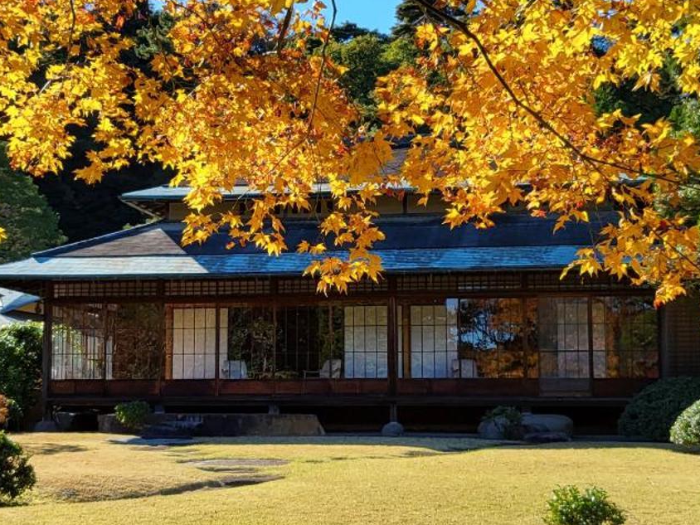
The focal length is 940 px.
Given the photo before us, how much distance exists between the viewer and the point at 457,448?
13325 millimetres

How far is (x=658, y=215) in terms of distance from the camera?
4.26 metres

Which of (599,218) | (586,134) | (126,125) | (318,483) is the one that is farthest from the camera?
(599,218)

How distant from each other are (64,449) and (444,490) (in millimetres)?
6717

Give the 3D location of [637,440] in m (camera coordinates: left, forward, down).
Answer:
(-4.38, 14.31, 2.73)

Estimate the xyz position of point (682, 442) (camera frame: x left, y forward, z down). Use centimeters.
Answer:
(-447, 1263, 243)

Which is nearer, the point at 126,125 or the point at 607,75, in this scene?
the point at 607,75

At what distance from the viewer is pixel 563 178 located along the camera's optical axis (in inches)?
168

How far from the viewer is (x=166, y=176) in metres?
31.0

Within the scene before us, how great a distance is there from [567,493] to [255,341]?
1279cm

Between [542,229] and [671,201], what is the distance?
13701 mm

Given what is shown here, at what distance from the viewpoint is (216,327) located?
62.2 feet

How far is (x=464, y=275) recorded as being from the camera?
56.6ft

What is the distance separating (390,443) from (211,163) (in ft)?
32.8

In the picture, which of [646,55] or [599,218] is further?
[599,218]

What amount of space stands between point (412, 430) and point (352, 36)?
1458 centimetres

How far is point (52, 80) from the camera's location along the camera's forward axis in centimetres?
589

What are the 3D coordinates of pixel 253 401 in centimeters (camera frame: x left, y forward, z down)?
(183, 1773, 265)

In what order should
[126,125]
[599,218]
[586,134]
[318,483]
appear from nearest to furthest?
[586,134] → [126,125] → [318,483] → [599,218]

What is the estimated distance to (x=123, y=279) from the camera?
17395mm

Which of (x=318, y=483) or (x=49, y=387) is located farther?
(x=49, y=387)

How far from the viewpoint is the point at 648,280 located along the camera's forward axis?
432 centimetres

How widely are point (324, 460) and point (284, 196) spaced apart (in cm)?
725
